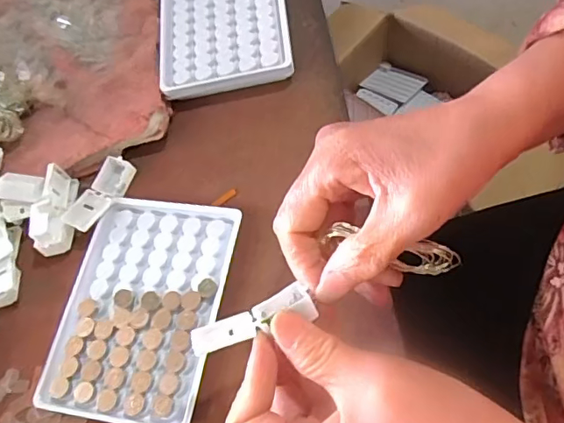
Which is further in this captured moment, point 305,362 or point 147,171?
point 147,171

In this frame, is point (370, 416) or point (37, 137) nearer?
point (370, 416)

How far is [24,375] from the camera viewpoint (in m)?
0.321

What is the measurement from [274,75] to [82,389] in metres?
0.228

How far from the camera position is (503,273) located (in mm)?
533

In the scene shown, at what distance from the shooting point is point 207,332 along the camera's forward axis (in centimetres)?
23.8

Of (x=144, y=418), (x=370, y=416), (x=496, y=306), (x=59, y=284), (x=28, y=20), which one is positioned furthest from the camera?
(x=496, y=306)

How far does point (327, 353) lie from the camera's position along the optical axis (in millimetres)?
218

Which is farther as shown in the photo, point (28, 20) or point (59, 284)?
point (28, 20)

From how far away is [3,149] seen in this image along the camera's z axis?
1.232 ft

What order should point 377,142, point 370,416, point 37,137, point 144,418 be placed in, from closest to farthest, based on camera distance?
point 370,416
point 377,142
point 144,418
point 37,137

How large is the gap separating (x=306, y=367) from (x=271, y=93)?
21.3 cm

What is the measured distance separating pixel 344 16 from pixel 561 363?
955 mm

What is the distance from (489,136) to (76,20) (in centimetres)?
34.3

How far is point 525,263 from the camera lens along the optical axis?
530 mm

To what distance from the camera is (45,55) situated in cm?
40.8

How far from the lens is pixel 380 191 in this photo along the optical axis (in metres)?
0.218

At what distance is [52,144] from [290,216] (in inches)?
8.66

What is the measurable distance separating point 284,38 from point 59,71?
0.174 metres

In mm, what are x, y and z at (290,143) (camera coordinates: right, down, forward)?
(6, -46, 351)

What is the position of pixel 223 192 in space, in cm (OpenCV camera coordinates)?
(-3.7, -1.3, 34.1)

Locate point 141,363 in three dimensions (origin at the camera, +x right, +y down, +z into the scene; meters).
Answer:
(-0.077, 0.084, 0.297)

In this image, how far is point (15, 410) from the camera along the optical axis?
313mm
